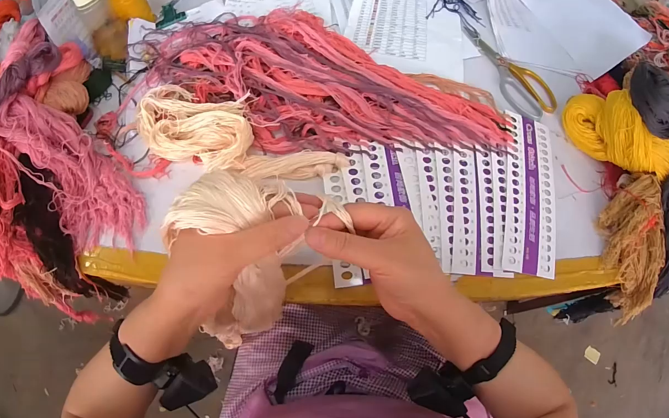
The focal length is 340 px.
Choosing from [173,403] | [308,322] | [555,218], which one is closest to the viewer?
[173,403]

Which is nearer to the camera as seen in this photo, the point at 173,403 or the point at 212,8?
the point at 173,403

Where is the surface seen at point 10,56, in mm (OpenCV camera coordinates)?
(-521, -230, 314)

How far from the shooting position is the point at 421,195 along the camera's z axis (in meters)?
0.41

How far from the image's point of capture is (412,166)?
42.2 centimetres

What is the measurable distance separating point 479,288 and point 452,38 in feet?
1.35

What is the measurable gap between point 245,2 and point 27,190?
0.52 m

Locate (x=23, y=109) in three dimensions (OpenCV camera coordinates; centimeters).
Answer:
(-46.6, -13.6, 33.4)

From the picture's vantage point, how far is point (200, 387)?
244mm

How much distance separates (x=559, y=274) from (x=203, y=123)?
0.51 m

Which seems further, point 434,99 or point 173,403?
point 434,99

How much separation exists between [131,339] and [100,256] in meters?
0.22

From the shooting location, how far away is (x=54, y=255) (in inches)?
13.70

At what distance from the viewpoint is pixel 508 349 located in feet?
0.86

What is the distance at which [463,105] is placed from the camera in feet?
1.42

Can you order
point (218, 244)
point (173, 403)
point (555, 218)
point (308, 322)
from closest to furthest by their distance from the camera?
1. point (218, 244)
2. point (173, 403)
3. point (555, 218)
4. point (308, 322)

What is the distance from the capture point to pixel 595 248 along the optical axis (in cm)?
36.9

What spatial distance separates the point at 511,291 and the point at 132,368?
403 mm

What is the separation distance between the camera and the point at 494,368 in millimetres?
258

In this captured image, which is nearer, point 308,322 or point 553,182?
point 553,182

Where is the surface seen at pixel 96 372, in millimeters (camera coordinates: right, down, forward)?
(-214, 161, 233)

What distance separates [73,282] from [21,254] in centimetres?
9.1

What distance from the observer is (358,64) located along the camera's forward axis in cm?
47.1
